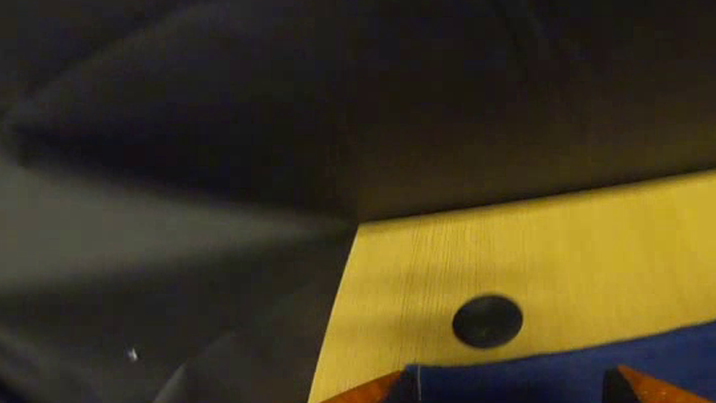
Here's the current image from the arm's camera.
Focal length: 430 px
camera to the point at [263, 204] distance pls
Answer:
Roughly 393 millimeters.
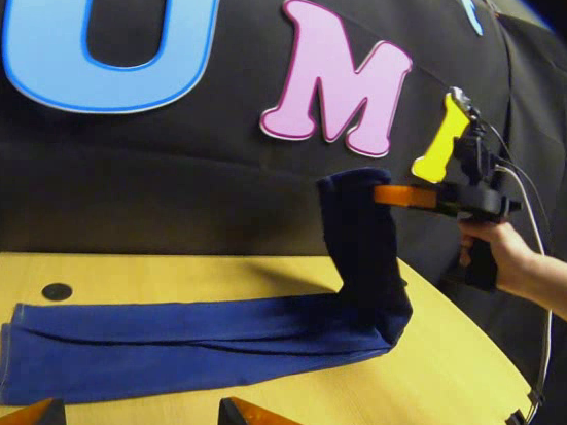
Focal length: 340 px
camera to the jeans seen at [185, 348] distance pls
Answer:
Roughly 432 millimeters.
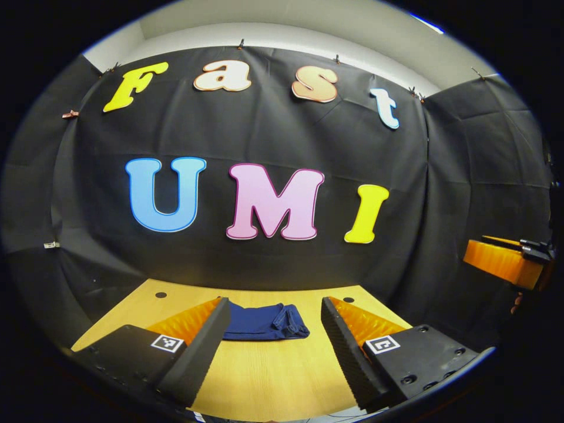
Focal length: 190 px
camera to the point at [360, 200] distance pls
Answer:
Roughly 818 millimeters.
